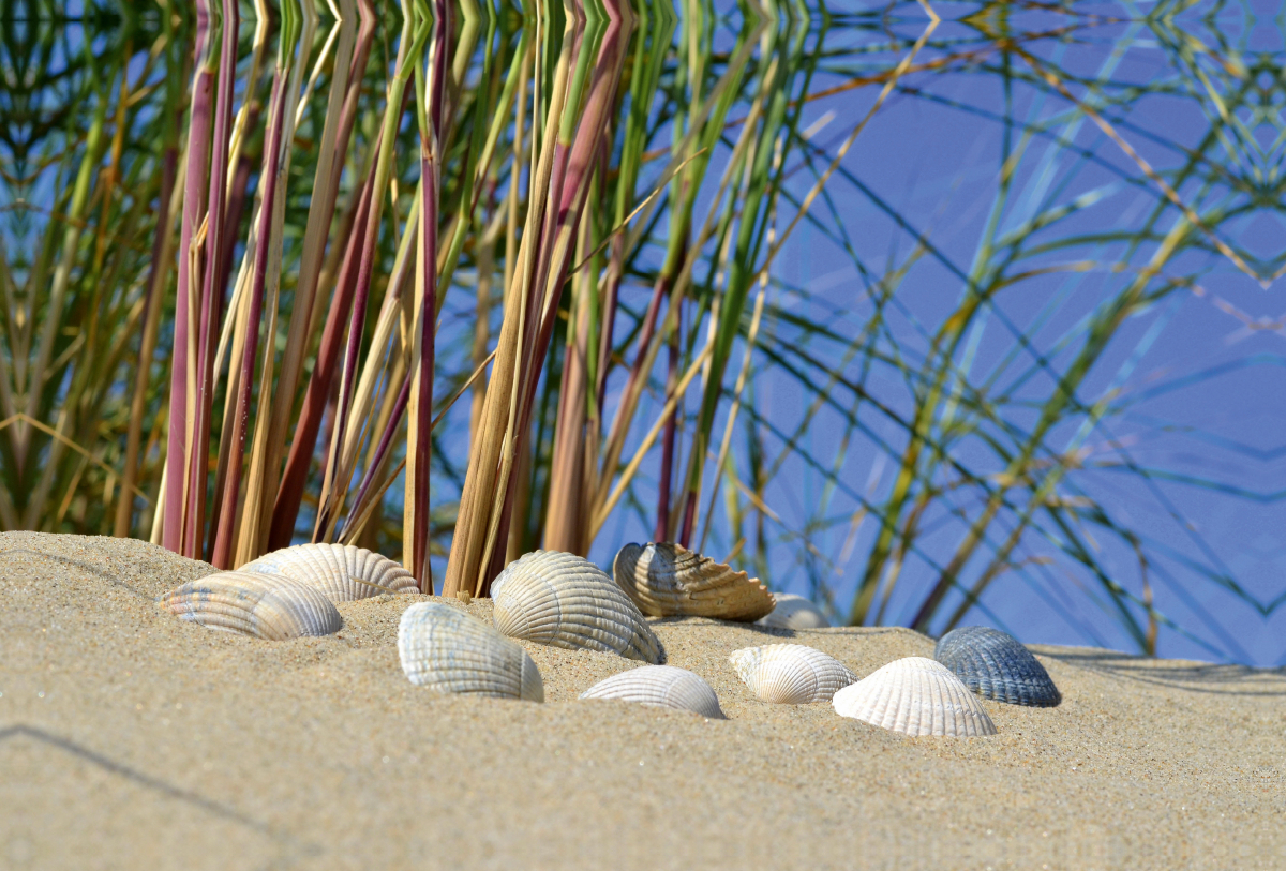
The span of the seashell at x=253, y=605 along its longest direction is 34 mm.
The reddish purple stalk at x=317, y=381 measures 4 mm across.
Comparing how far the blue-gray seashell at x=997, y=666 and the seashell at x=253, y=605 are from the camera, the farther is the blue-gray seashell.
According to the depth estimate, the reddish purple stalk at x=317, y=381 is 314 mm from the camera.
